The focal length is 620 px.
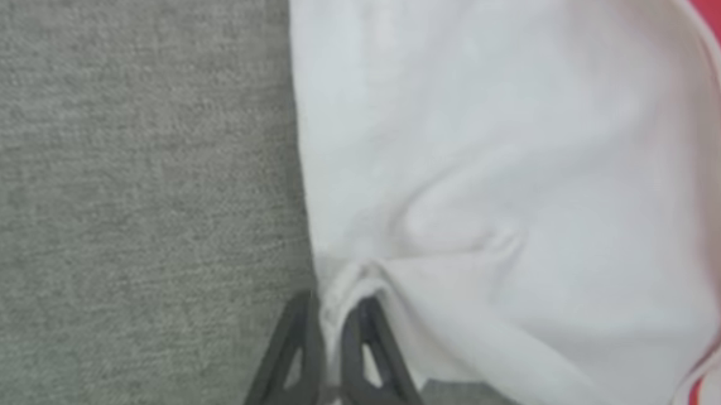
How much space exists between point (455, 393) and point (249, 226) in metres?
0.057

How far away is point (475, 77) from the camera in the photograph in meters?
0.125

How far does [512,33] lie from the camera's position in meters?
0.128

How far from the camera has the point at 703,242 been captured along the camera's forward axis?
0.473 ft

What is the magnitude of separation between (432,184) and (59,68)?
71 mm

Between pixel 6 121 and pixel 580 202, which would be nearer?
pixel 6 121

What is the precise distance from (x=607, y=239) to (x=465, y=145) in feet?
0.130

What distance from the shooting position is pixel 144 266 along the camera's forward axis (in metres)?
0.110

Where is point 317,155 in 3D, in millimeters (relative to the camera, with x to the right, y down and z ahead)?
(-8, -8, 113)

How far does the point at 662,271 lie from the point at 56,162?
12.7 cm

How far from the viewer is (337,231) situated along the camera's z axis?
0.371 feet

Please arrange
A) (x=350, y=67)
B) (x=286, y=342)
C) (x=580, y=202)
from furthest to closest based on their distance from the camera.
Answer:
(x=580, y=202), (x=350, y=67), (x=286, y=342)

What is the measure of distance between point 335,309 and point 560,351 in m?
0.059

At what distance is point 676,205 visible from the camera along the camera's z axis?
14.3 centimetres

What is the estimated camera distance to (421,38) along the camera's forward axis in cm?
11.9

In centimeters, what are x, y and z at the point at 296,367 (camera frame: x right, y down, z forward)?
(-0.9, 2.4, 8.9)

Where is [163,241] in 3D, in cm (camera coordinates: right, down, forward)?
(-3.6, 0.7, 11.1)

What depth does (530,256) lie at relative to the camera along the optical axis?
12.9 centimetres

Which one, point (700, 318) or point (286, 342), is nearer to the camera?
point (286, 342)

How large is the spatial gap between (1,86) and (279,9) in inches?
2.03

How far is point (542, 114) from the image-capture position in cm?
13.0

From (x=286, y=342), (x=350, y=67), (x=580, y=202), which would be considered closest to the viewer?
(x=286, y=342)

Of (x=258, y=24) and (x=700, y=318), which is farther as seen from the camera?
(x=700, y=318)
